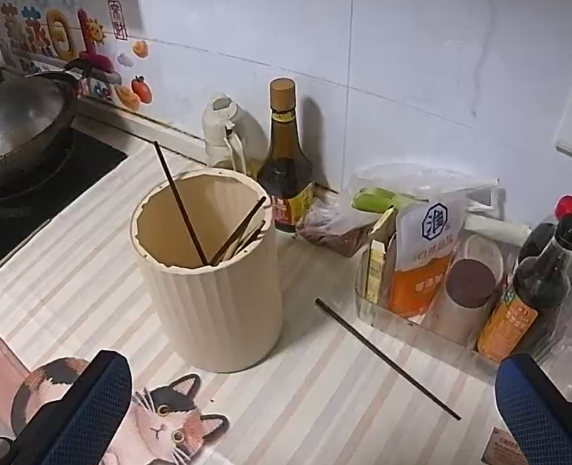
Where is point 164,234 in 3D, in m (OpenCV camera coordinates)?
(-0.136, 0.002, 0.480)

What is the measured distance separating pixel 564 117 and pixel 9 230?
0.878 metres

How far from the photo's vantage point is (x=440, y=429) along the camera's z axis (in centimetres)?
46.0

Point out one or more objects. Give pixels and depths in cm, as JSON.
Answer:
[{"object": "cream holder", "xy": [213, 277], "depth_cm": 39.1}, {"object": "striped desk", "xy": [330, 444], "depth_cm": 45.9}]

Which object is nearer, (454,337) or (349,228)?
(454,337)

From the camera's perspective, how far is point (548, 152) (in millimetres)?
425

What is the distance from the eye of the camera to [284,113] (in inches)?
21.65

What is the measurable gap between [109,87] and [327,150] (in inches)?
21.01

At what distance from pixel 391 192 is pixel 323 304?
175 millimetres

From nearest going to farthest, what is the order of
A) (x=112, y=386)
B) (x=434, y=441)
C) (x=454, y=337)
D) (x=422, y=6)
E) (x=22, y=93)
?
(x=112, y=386) < (x=422, y=6) < (x=434, y=441) < (x=454, y=337) < (x=22, y=93)

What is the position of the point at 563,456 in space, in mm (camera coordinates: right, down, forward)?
(58, 48, 70)

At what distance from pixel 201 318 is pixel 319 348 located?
0.180m

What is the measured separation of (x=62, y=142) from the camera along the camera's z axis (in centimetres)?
74.2

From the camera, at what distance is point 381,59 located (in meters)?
0.480

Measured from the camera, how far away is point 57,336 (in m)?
0.562

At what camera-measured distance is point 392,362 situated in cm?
52.5

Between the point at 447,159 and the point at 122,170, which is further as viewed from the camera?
the point at 122,170

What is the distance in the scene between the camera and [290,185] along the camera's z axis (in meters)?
0.615
